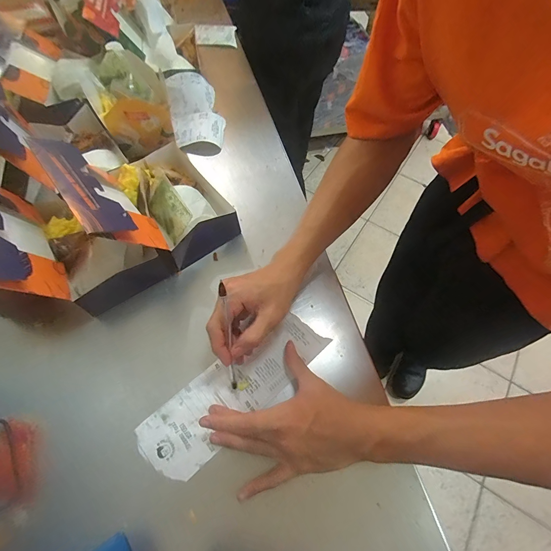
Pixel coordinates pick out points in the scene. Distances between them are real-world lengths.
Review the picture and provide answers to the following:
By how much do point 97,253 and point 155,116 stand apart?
24.4 centimetres

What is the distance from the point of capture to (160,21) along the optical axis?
634 mm

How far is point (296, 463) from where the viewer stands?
31.1 centimetres

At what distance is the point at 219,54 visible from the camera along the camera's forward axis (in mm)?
704

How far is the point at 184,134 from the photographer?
0.55m

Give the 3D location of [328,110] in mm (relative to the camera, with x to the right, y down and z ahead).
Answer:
(261, -815, 1529)

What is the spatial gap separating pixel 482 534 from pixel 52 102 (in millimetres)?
1598

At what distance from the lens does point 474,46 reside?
0.24 m

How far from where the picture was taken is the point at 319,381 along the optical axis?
13.31 inches

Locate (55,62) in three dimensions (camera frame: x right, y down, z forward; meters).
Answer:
(-0.384, -0.371, 0.541)

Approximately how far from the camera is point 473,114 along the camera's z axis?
269 mm

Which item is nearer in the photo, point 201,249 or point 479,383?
point 201,249

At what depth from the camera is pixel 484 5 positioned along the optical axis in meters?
0.23

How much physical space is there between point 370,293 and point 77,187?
1248 mm

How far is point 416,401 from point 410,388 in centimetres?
5.1

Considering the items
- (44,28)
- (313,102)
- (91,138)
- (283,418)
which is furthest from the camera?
(313,102)

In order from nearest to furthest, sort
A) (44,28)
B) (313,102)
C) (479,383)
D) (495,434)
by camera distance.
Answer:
(495,434)
(44,28)
(313,102)
(479,383)

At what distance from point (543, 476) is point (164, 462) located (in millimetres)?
334

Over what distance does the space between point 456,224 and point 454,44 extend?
0.30m

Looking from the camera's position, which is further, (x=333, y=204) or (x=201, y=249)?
(x=201, y=249)

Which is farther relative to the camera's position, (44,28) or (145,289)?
(44,28)

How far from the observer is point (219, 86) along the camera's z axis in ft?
2.27

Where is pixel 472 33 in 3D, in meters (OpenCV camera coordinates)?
(0.151, -0.186, 0.238)
